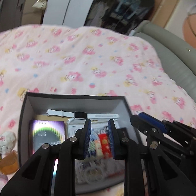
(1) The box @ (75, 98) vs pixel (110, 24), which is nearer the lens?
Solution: the box @ (75, 98)
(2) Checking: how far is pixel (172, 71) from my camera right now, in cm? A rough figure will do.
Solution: roughly 59cm
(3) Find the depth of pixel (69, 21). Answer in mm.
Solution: roughly 1171mm
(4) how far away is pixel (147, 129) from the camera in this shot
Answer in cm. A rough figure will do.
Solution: roughly 11cm
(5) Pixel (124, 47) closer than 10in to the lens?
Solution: no
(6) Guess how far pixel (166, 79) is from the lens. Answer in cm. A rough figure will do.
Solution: roughly 56cm
